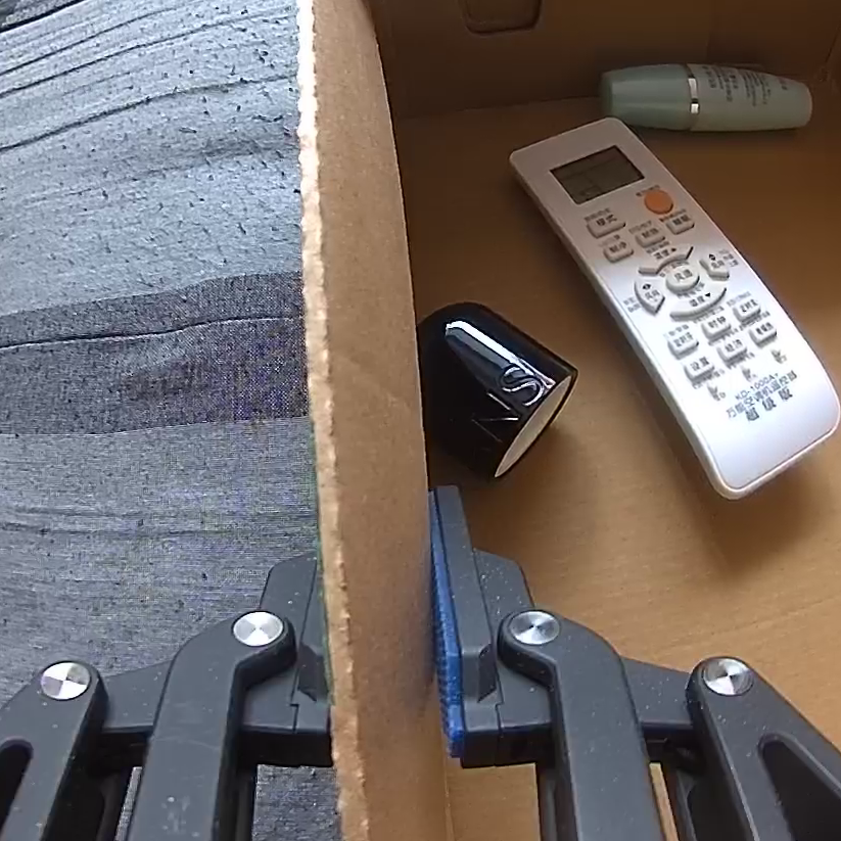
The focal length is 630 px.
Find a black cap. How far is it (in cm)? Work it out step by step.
Position in the image: (492, 390)
Edges: (436, 445), (516, 327)
Span in pixels = √((516 - 436)² + (445 - 327)²) = 143 px
Physical span ≈ 3.7 cm
Depth = focal length · physical span / span in pixels = 630 · 3.7 / 143 = 16.3 cm
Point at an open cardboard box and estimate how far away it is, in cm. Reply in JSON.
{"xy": [343, 252], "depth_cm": 9.4}
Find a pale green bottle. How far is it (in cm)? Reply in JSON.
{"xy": [706, 99], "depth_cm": 19.5}
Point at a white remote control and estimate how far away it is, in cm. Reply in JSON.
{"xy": [675, 293], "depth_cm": 16.8}
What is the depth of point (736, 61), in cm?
21.3
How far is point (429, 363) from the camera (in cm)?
16.1
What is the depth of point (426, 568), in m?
0.096
